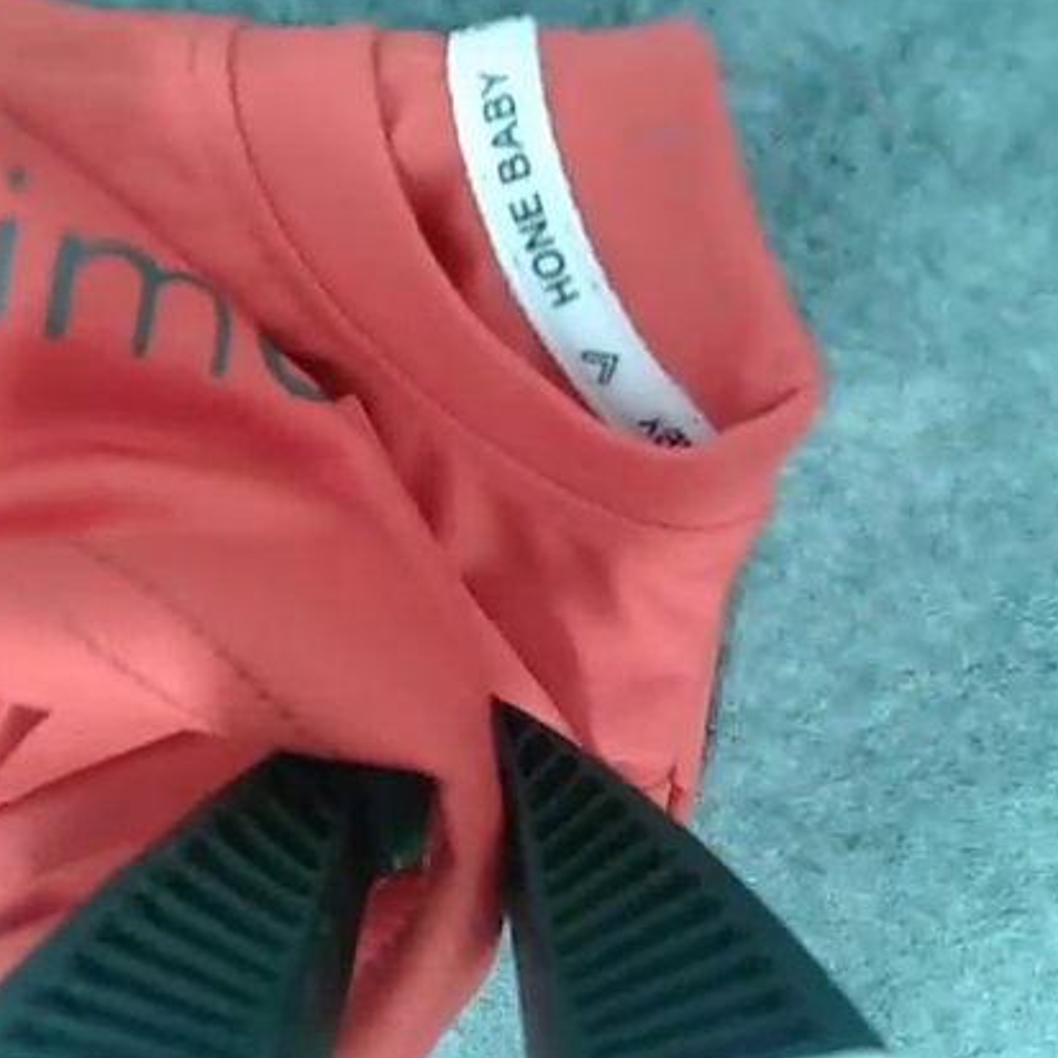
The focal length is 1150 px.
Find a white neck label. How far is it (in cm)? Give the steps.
Pixel: (554, 224)
Opposite edges: (465, 29), (646, 437)
Size in pixels = √((646 − 465)² + (437 − 29)²) = 446 px
True size ≈ 5.0 cm
Distance = focal length × true size ÷ size in pixels = 1150 × 5.0 ÷ 446 = 12.9 cm
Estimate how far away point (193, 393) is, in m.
0.130
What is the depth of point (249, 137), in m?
0.129
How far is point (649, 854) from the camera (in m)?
0.104
